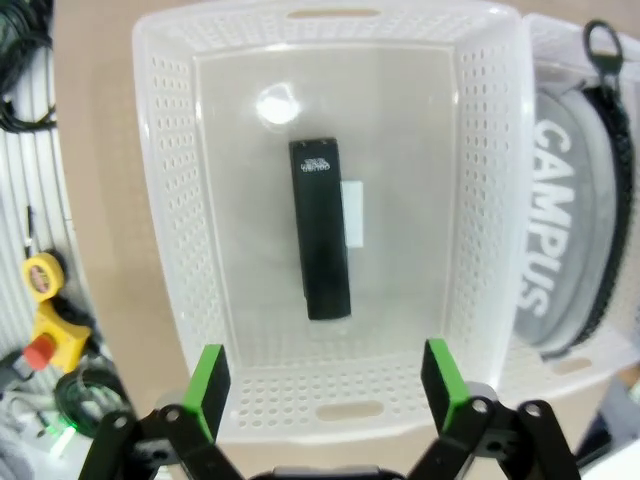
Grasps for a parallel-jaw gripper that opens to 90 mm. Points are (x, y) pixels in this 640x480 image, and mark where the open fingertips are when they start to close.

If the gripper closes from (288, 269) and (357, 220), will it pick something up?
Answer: Yes

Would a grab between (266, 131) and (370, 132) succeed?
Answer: No

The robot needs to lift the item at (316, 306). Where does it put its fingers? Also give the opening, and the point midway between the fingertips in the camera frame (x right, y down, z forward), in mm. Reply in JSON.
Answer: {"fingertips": [[281, 226], [358, 219]], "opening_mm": 51, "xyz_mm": [0, -16, 243]}

